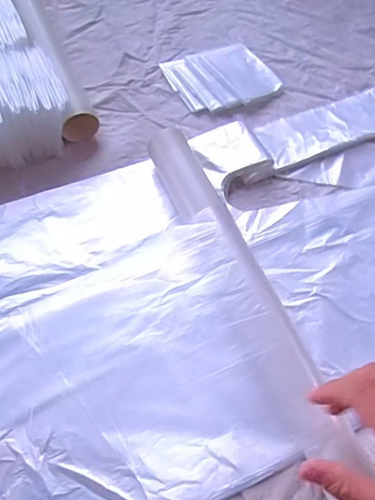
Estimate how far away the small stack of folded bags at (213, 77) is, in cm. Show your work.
Endpoints: (159, 64), (281, 87)
Real span ≈ 14.2 cm
Apparent span = √((281 - 159)² + (87 - 64)²) = 124 px
Focal length ≈ 460 px
Depth = focal length · real span / apparent span = 460 · 14.2 / 124 = 52.7 cm
